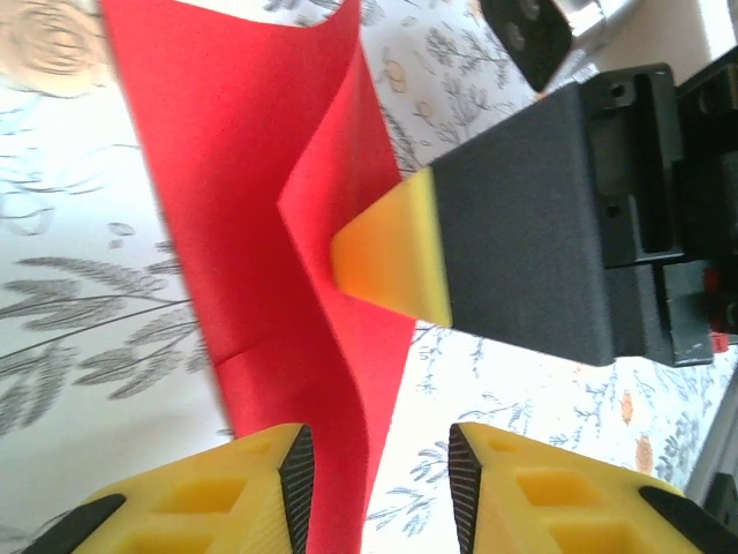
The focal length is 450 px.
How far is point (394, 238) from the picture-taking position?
103mm

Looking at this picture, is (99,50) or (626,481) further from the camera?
(99,50)

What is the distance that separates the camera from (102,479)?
10.0cm

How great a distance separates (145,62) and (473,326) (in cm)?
10.9

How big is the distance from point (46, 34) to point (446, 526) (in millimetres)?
194

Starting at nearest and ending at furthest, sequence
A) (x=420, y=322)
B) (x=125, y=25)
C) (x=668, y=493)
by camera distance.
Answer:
(x=668, y=493) → (x=125, y=25) → (x=420, y=322)

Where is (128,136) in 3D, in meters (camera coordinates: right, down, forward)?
(-0.063, -0.036, 0.114)

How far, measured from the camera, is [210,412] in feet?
0.386

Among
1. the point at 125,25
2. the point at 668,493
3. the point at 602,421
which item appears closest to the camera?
the point at 668,493

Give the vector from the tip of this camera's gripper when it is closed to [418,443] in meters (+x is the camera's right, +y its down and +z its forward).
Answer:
(0.015, 0.026, 0.070)

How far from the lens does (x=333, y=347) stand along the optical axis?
134 mm

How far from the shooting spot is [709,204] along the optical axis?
90 mm

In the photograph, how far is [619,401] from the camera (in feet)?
0.922

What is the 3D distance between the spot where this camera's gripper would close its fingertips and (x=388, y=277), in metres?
0.037

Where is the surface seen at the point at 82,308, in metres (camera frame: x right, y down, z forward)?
(-0.067, 0.007, 0.102)

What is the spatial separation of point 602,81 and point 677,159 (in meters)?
0.024

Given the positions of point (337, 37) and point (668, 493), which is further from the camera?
point (337, 37)

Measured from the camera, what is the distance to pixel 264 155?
0.136 meters

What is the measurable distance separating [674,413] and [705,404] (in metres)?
0.083

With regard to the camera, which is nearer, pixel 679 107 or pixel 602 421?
pixel 679 107

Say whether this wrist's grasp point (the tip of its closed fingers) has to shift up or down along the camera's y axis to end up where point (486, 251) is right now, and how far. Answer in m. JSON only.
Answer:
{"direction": "up", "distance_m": 0.040}

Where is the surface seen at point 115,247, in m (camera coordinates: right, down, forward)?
(-0.063, -0.007, 0.109)

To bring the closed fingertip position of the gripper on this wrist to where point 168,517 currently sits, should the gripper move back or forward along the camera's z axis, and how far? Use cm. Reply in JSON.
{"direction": "back", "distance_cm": 3.6}

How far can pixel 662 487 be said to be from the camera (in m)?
0.063

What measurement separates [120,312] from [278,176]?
0.194 ft

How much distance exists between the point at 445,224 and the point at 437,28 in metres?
0.156

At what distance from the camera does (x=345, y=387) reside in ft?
0.441
